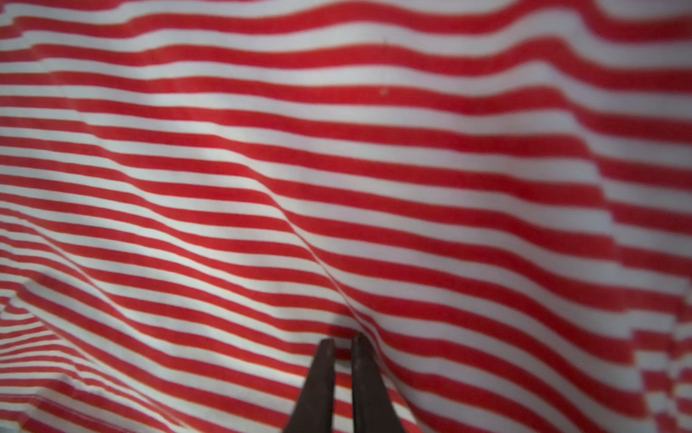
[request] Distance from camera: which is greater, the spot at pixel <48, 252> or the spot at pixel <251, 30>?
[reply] The spot at pixel <48, 252>.
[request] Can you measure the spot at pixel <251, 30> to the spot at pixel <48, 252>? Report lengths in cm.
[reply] 15.5 cm.
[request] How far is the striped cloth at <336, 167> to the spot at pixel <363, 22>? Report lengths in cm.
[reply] 3.8 cm.
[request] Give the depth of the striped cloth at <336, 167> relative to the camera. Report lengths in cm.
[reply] 8.2 cm.
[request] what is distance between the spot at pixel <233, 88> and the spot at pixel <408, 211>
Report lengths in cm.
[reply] 7.0 cm.
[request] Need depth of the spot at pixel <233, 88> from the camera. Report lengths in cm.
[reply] 8.2 cm.
